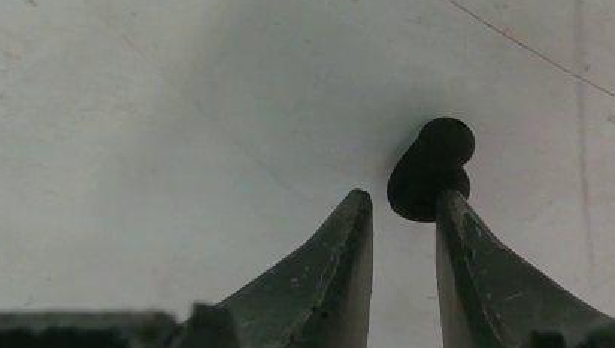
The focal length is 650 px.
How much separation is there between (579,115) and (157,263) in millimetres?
113

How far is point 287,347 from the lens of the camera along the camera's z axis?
7.1 centimetres

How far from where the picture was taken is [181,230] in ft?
0.512

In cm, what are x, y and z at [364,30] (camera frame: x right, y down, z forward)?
(1.2, -2.9, 12.8)

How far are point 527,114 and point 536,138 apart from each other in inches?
0.42

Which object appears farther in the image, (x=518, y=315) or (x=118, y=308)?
(x=118, y=308)

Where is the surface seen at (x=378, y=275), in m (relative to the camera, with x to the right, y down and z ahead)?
(0.021, 0.029, 0.189)

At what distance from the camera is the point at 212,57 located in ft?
0.410

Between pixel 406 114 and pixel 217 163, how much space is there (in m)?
0.044

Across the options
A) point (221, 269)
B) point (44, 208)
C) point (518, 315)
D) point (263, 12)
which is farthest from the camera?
point (221, 269)

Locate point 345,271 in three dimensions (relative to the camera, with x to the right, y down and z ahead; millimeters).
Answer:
(7, 17, 114)

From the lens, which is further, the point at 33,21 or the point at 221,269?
the point at 221,269

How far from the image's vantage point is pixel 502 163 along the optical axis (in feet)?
0.549

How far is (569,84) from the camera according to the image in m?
0.152

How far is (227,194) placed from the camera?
0.497ft

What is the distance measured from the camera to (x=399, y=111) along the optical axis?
14.5 centimetres

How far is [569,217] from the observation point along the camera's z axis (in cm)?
19.3

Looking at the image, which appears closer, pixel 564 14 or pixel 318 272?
pixel 318 272

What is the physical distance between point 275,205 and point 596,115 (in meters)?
0.088

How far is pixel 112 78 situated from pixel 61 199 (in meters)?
0.032

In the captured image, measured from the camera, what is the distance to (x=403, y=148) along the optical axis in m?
0.154

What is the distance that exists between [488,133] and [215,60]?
0.072 metres

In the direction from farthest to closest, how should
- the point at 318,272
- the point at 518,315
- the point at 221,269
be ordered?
the point at 221,269
the point at 318,272
the point at 518,315
